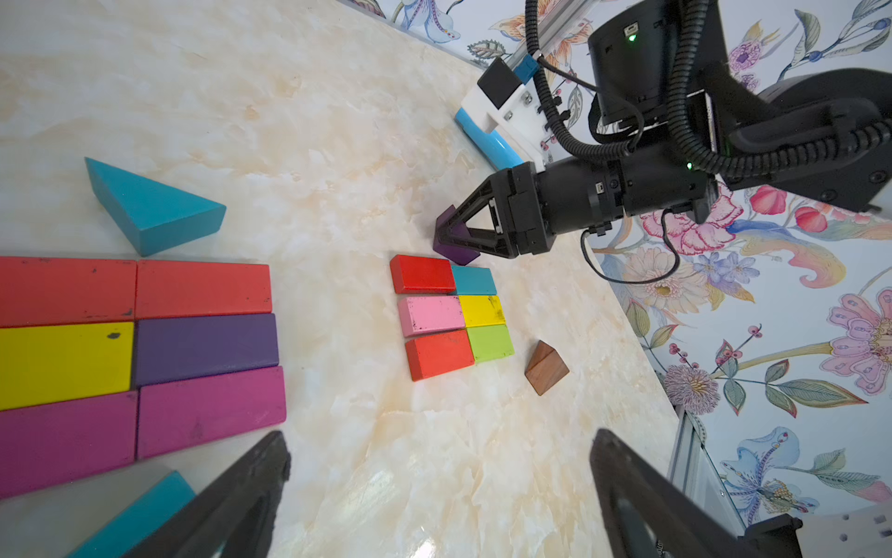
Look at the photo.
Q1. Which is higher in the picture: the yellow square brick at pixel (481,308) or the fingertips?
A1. The yellow square brick at pixel (481,308)

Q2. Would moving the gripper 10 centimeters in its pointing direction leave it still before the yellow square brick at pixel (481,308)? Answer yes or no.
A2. Yes

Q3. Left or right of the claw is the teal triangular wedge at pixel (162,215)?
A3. Left

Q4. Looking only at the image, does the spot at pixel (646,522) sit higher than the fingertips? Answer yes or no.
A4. No

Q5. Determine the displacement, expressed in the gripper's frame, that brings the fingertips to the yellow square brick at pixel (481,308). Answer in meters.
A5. 0.039 meters to the right, 0.082 meters down and 0.198 meters forward

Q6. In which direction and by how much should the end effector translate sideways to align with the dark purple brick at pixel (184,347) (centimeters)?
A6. 12.9 centimeters to the left

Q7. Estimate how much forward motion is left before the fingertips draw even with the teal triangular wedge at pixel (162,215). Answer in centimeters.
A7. 9.2 centimeters

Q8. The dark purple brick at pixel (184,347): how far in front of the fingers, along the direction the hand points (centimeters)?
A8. 6.1 centimeters

